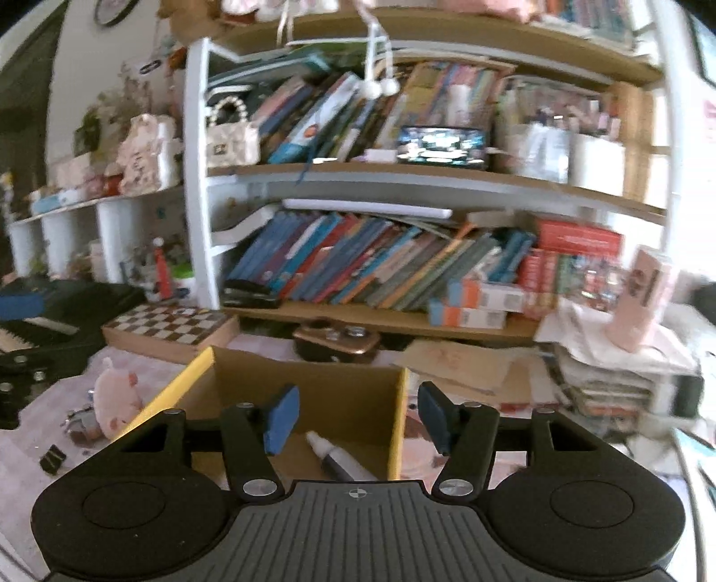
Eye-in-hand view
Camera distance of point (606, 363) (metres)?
0.390 m

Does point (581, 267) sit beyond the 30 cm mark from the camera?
Yep

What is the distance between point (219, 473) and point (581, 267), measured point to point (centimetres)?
69.6 cm

